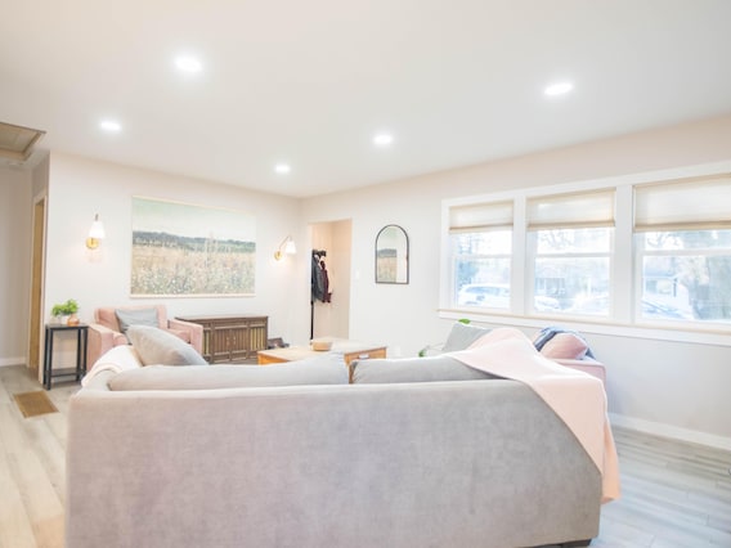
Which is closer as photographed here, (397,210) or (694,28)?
(694,28)

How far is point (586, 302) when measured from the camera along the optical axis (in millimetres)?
4088

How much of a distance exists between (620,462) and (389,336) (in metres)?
3.04

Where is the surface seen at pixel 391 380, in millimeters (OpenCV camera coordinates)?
(110, 454, 1817)

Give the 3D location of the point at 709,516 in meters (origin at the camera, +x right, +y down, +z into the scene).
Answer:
(1.80, 1.27, 2.30)

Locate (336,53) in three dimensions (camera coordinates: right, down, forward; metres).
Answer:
(-0.17, -1.28, 2.45)

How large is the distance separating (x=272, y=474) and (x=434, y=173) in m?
4.33

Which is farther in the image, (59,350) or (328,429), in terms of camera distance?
(59,350)

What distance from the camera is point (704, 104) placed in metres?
3.15

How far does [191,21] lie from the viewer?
213cm

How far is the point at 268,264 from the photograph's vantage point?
6506mm

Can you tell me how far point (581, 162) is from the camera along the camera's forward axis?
13.3 ft

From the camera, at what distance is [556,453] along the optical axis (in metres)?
1.83

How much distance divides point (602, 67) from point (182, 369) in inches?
113

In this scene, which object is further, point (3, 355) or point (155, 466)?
point (3, 355)

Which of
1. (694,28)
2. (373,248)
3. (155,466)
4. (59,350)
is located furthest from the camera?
(373,248)

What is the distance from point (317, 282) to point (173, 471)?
220 inches

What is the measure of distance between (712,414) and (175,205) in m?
5.90

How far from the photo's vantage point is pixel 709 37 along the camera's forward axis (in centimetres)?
230

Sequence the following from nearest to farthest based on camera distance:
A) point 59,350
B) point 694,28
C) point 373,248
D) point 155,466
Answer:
point 155,466 < point 694,28 < point 59,350 < point 373,248

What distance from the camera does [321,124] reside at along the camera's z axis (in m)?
3.58

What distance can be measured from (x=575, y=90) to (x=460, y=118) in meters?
0.84

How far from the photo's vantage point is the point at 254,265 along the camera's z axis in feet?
20.7
